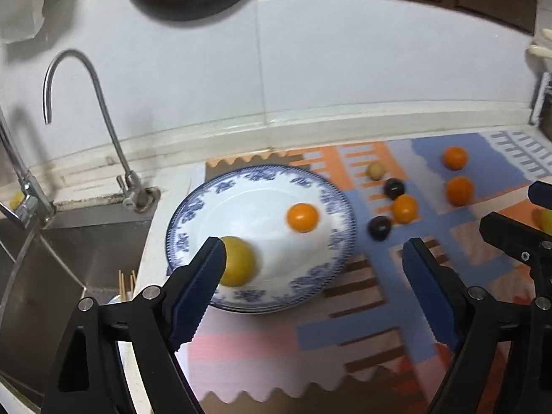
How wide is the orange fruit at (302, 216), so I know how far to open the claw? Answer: Roughly 3.6 centimeters.
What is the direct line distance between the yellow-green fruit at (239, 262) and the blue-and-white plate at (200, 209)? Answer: Roughly 12.8 centimeters.
